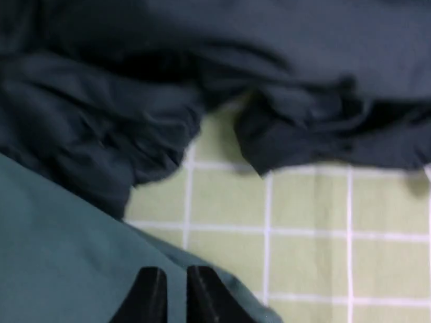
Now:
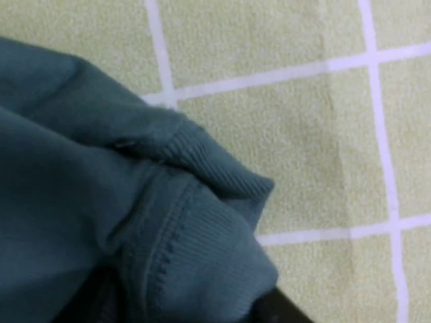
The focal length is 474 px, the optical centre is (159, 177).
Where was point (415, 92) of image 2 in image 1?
[372, 316]
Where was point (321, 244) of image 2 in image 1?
out of view
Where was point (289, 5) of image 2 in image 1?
[323, 266]
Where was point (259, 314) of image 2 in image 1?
on the gripper
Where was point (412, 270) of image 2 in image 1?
out of view
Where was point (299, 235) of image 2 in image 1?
out of view
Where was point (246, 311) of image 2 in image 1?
on the gripper
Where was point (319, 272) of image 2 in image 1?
out of view
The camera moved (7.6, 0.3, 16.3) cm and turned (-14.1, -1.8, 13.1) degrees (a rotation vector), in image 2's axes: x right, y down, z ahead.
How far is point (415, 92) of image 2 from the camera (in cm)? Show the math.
In image 1: (372, 316)
Lens distortion: small
Without the rotation = (372, 316) rotated by (14.1, 1.8, -13.1) degrees = (396, 146)
Parallax in y = 146 - 92 = 54 px
Pixels from centre = 146 - 177 = -31 px
Depth = (focal length · move down - pixels from centre · move ahead) / parallax = (474 · 0.3 - (-31) · 16.3) / 54 = (142.2 - (-505.3)) / 54 = 647.5 / 54 = 12.0 cm
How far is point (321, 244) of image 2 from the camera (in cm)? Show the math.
In image 1: out of view, so can't triangulate
Depth ≈ 13.1 cm
